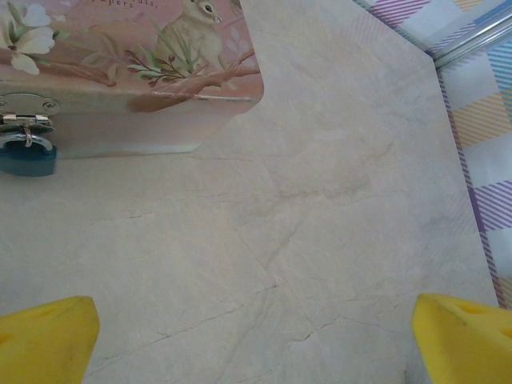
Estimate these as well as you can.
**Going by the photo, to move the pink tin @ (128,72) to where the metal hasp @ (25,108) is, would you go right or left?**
left

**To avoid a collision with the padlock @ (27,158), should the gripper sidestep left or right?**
right

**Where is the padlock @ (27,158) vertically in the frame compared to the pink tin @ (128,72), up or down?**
down

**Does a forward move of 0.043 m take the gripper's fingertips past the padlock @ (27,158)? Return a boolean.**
false

